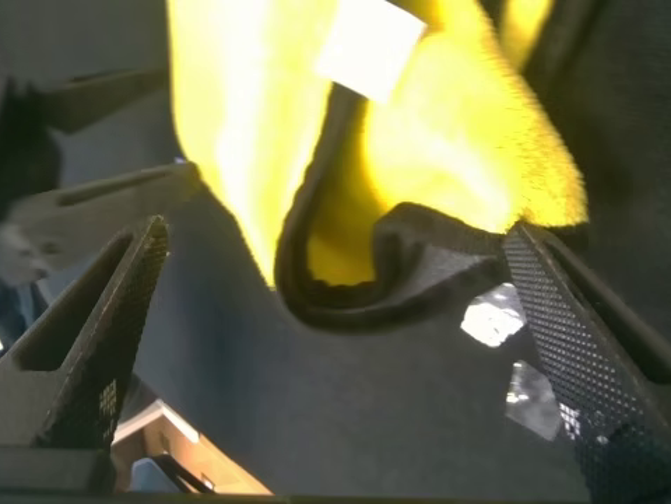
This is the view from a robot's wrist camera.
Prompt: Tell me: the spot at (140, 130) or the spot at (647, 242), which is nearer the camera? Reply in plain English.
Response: Looking at the spot at (140, 130) and the spot at (647, 242), the camera sits closer to the spot at (647, 242).

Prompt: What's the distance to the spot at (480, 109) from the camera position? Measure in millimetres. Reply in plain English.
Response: Seen from the camera, the spot at (480, 109) lies at a depth of 123mm.

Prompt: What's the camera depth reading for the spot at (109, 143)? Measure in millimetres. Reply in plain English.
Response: The spot at (109, 143) sits 326mm from the camera.

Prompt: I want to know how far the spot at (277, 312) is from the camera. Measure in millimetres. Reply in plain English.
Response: The distance from the camera to the spot at (277, 312) is 257mm.

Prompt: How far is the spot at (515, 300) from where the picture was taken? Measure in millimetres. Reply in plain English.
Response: The camera is separated from the spot at (515, 300) by 169mm.

